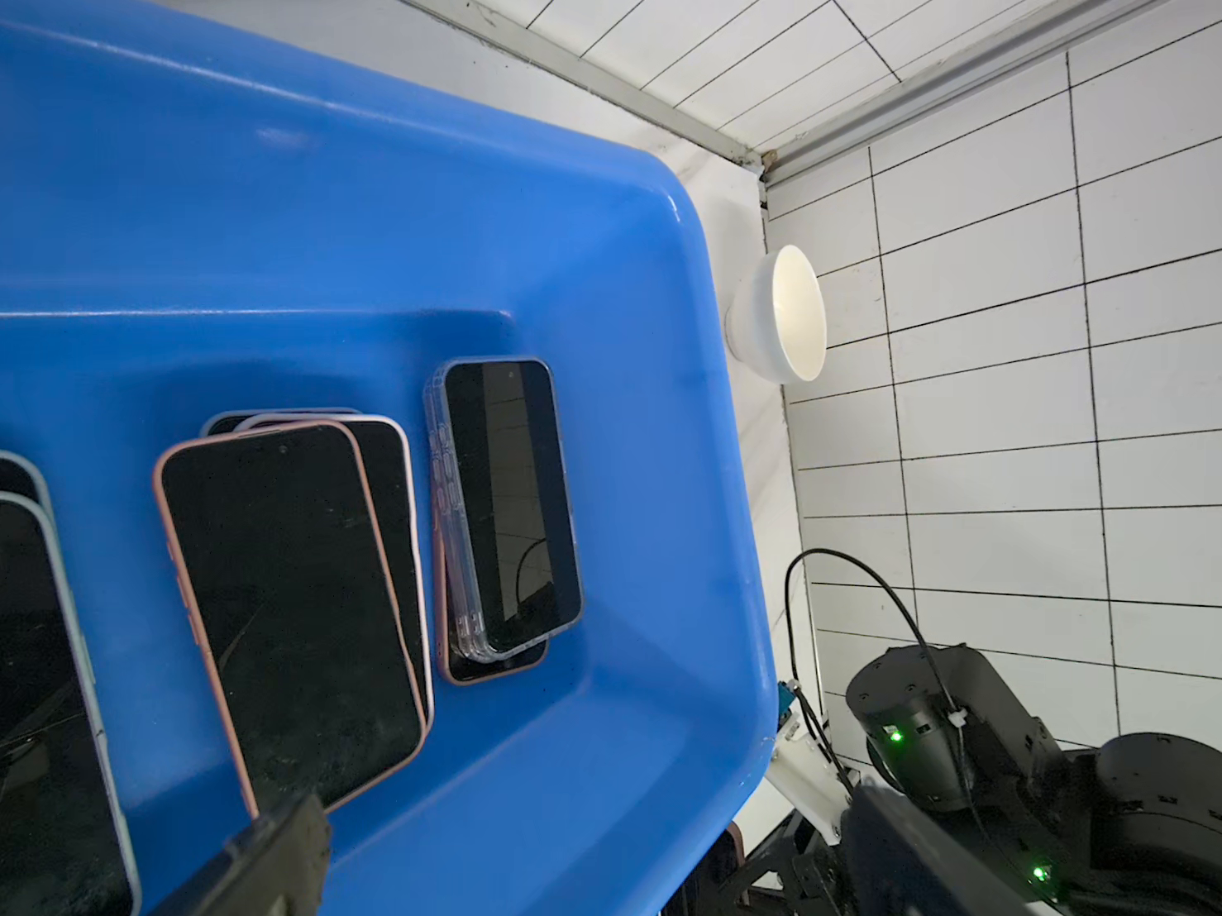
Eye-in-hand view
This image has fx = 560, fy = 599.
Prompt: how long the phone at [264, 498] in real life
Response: Around 15.0 centimetres long.

